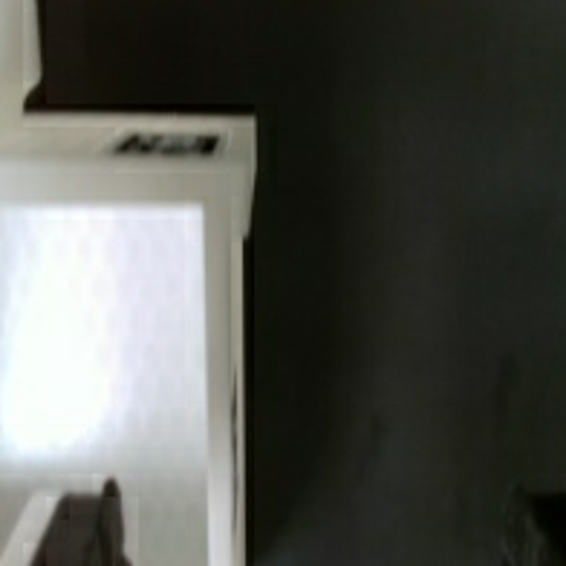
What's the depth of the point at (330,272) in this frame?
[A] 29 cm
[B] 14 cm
[B] 14 cm
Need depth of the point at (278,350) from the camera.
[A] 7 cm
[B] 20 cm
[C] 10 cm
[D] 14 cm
[D] 14 cm
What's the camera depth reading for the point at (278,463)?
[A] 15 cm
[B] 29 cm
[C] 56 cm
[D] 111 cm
[A] 15 cm
